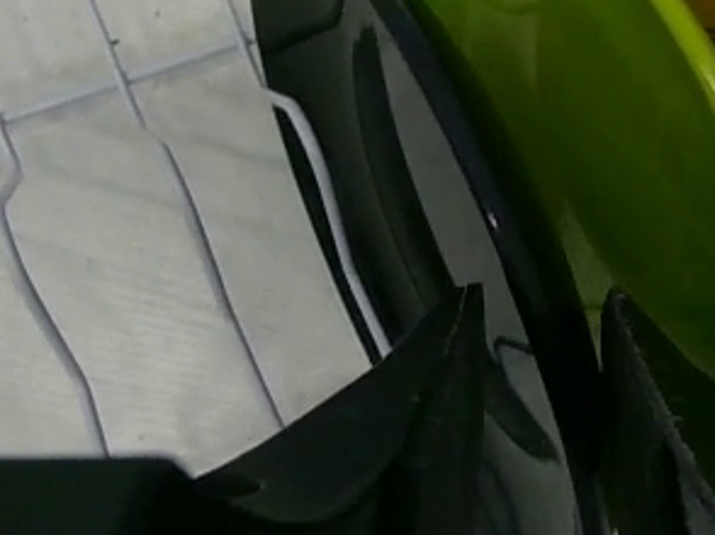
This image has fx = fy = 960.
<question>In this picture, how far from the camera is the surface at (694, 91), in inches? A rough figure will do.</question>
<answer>5 in.</answer>
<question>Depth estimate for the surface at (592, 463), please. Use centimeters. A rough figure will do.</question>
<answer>14 cm.</answer>
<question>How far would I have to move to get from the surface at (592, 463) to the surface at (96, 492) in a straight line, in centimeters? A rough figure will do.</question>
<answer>11 cm.</answer>
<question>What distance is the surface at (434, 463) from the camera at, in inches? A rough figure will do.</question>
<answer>4 in.</answer>
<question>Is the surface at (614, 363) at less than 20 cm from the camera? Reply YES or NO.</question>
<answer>YES.</answer>
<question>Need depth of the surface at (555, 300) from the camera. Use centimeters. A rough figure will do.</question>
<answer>13 cm.</answer>
